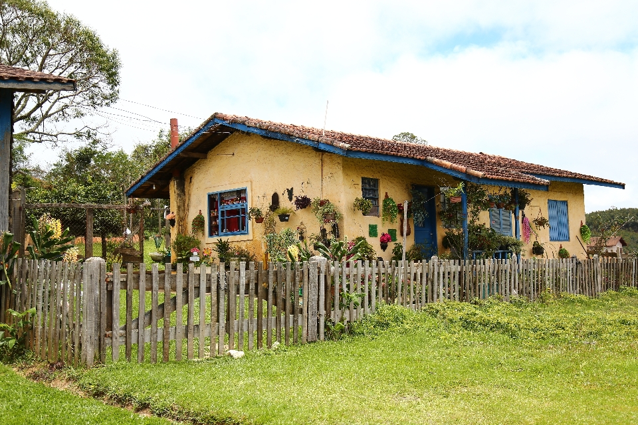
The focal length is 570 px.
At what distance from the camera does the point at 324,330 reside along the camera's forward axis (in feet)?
25.2

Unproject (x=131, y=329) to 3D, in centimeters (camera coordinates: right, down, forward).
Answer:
(-197, 123, 603)

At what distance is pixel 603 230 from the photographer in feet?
60.8

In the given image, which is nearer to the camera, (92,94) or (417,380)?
(417,380)

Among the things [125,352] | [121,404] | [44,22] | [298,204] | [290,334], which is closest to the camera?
[121,404]

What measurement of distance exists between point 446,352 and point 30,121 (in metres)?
23.5

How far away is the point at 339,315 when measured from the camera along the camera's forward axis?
7852 millimetres

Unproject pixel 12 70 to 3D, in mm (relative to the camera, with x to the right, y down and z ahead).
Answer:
(-4222, -1953, 7871)

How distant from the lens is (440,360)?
6.26 meters

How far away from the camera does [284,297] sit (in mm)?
7309

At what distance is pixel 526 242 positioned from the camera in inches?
658

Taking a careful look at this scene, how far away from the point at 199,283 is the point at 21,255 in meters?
3.19

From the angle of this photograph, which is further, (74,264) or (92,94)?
(92,94)

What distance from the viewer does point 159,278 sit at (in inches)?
246

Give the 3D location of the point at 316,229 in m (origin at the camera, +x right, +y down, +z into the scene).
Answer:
(-0.05, 0.37, 12.64)

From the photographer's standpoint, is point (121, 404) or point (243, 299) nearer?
point (121, 404)

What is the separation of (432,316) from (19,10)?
2216 centimetres

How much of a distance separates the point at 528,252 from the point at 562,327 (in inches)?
358

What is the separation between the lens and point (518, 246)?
46.2 feet

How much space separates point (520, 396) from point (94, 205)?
1017 cm

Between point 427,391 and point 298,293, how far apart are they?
8.48 ft

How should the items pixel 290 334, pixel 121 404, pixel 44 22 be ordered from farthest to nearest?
pixel 44 22 > pixel 290 334 > pixel 121 404

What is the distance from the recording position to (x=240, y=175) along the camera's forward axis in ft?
46.5
